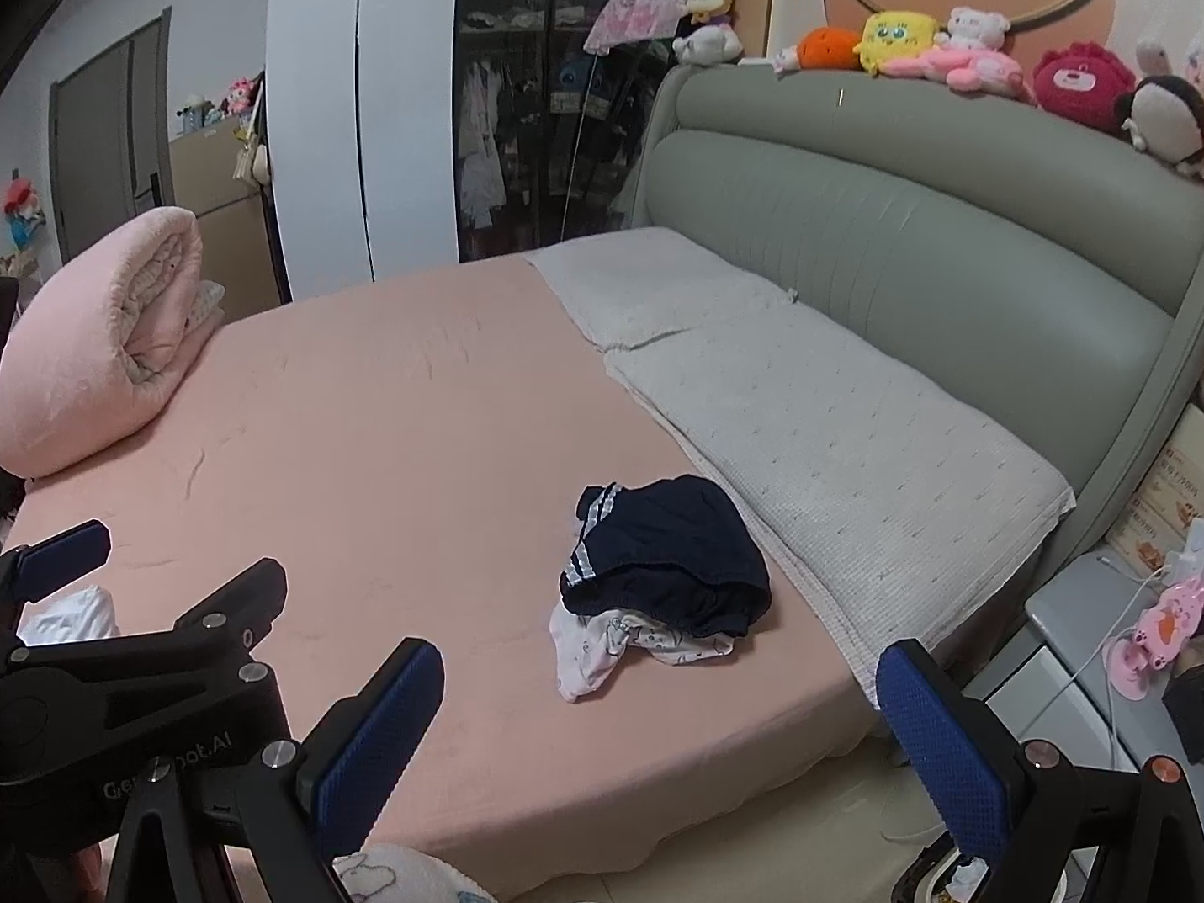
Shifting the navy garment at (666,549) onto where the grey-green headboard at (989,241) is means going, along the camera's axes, 52.2 cm to the right, 45.4 cm up and 14.6 cm forward.
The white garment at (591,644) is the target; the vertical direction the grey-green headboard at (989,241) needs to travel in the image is down.
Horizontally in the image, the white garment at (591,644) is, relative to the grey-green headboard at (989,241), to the left.
